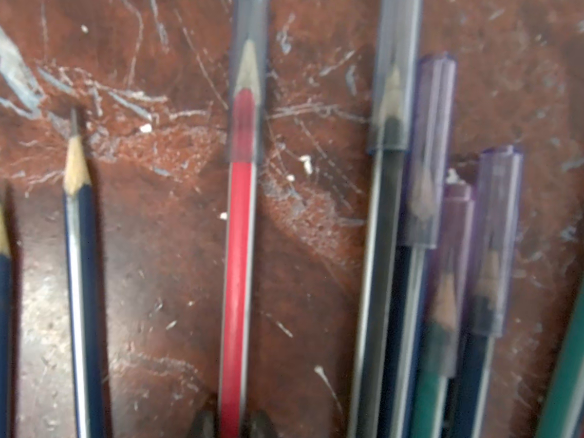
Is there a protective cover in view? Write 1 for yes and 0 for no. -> 1
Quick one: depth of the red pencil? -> It's about 9.0 centimeters away.
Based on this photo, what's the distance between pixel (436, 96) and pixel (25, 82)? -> That's roughly 10.6 centimeters.
